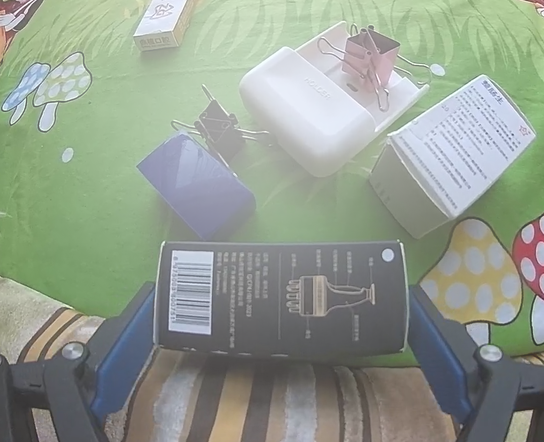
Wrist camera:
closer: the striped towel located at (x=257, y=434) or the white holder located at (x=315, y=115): the striped towel
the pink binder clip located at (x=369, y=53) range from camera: 134 mm
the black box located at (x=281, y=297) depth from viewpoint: 101 mm
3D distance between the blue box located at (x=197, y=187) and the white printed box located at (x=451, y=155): 101 mm
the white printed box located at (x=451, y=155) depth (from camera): 107 mm
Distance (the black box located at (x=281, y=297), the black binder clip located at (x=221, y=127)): 81 mm
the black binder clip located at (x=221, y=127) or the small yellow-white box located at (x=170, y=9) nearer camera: the black binder clip
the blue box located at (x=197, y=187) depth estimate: 129 mm
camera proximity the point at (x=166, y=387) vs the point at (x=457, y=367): the point at (x=457, y=367)
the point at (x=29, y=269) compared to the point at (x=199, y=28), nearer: the point at (x=29, y=269)
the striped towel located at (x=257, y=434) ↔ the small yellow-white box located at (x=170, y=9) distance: 232 mm
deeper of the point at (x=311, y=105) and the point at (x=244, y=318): the point at (x=311, y=105)
